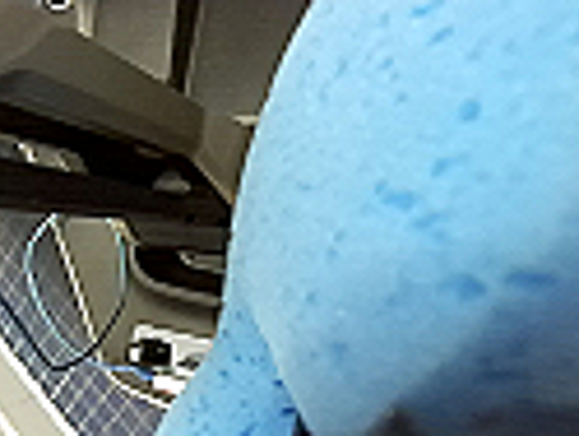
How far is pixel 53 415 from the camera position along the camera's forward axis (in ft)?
3.25

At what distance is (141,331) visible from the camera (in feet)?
1.53

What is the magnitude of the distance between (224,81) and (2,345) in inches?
40.30

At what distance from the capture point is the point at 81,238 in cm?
50.2

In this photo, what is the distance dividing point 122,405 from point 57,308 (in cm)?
27.2

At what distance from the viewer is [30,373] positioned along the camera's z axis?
3.388 ft

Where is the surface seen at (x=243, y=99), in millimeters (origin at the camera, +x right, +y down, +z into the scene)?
(-54, -138, 472)

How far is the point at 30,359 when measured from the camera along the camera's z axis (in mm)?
1018

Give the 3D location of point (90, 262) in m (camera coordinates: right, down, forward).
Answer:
(-0.249, 0.055, 0.497)

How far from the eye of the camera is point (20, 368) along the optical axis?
1032mm

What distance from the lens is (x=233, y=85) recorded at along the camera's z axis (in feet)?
1.56

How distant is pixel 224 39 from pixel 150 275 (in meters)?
0.29

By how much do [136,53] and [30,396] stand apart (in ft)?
3.13

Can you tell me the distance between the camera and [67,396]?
0.98 metres
